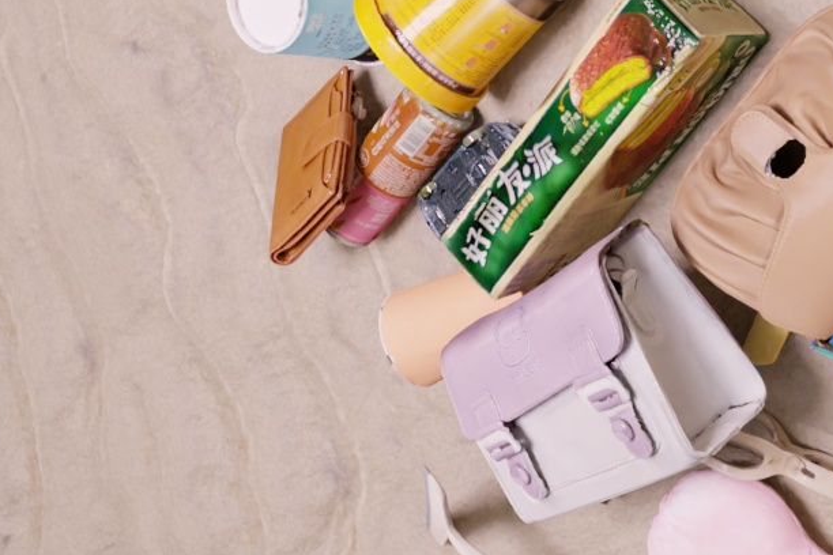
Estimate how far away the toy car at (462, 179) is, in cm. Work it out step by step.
Edges: (509, 121), (430, 228)
True size ≈ 10.1 cm
Size in pixels = sqrt((509 - 430)^2 + (228 - 121)^2) = 133 px
Focal length ≈ 1250 px
Depth = focal length * true size / size in pixels = 1250 * 10.1 / 133 = 94.9 cm
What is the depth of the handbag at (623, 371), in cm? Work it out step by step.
Edges: (484, 457), (714, 309)
True size ≈ 17.9 cm
Size in pixels = sqrt((714 - 484)^2 + (457 - 309)^2) = 274 px
Depth = focal length * true size / size in pixels = 1250 * 17.9 / 274 = 81.7 cm
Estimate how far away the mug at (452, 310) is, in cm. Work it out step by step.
Edges: (381, 346), (521, 295)
True size ≈ 11.2 cm
Size in pixels = sqrt((521 - 381)^2 + (346 - 295)^2) = 149 px
Depth = focal length * true size / size in pixels = 1250 * 11.2 / 149 = 94.0 cm
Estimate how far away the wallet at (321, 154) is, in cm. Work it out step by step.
Edges: (347, 66), (276, 264)
True size ≈ 16.4 cm
Size in pixels = sqrt((347 - 276)^2 + (264 - 66)^2) = 210 px
Depth = focal length * true size / size in pixels = 1250 * 16.4 / 210 = 97.6 cm
